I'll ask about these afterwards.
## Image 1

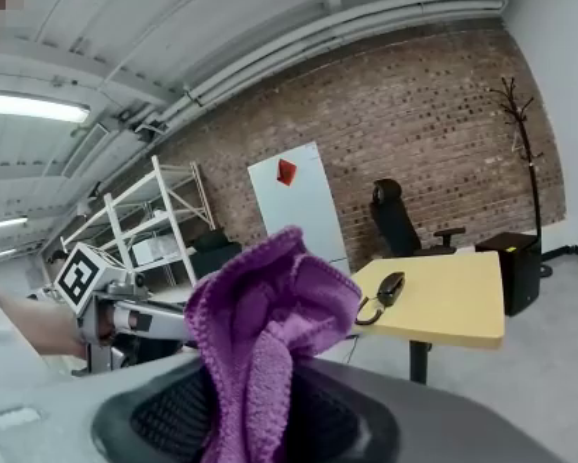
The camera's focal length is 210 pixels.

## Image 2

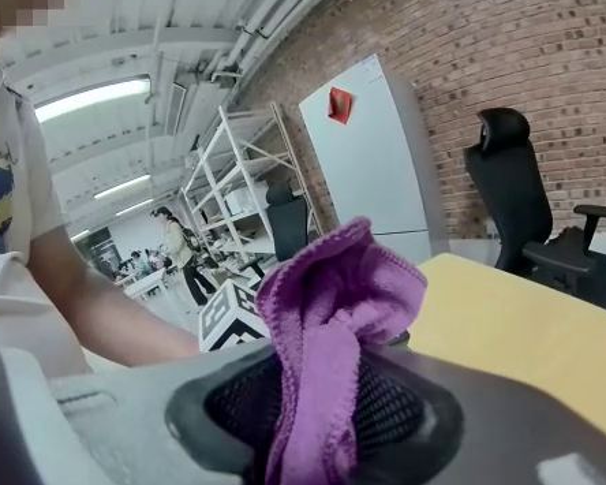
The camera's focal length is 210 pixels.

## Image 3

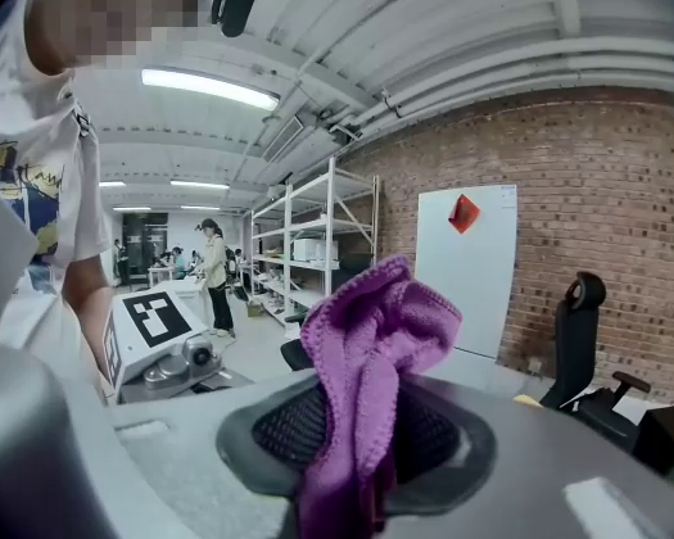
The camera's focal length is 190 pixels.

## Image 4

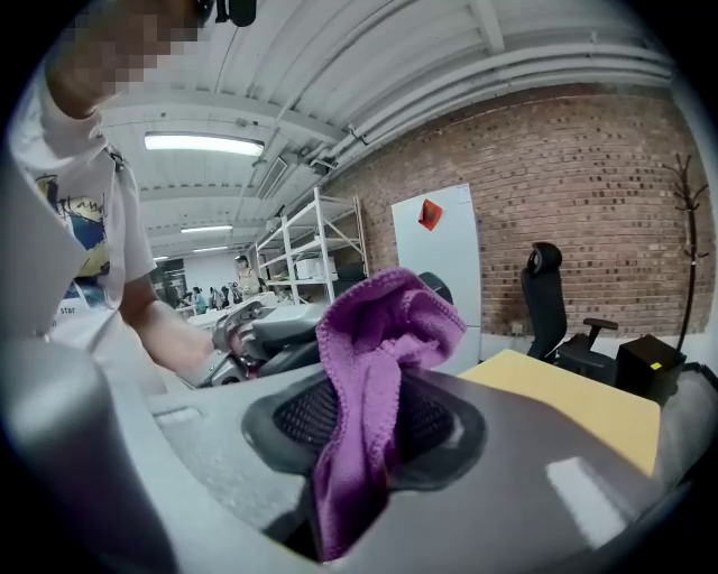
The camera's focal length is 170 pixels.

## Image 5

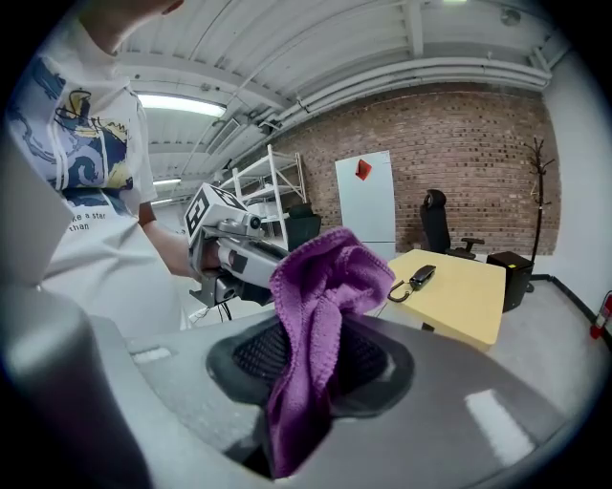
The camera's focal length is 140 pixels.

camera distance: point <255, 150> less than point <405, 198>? No.
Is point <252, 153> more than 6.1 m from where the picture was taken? No.
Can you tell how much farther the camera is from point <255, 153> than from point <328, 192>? 0.54 m.
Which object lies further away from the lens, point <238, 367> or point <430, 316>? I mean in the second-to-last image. Point <238, 367>.
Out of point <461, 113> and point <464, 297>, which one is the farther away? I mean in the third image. Point <461, 113>.
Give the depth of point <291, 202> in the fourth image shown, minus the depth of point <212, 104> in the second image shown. 0.64 m.
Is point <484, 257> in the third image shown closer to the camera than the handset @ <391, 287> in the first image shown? No.
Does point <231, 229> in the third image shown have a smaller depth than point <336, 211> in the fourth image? No.
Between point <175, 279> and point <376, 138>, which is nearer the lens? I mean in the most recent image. Point <376, 138>.
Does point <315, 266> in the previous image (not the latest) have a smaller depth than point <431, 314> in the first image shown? No.
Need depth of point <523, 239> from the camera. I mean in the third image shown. 0.96 m.
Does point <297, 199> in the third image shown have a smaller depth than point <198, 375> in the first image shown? No.
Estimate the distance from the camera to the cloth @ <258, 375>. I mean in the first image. 0.08 m.
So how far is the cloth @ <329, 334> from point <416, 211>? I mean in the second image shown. 0.92 m.
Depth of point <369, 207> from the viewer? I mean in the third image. 2.05 m.
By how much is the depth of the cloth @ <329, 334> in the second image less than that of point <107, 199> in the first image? 1.78 m.
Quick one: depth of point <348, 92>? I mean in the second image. 0.80 m.
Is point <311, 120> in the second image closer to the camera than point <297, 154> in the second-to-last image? Yes.
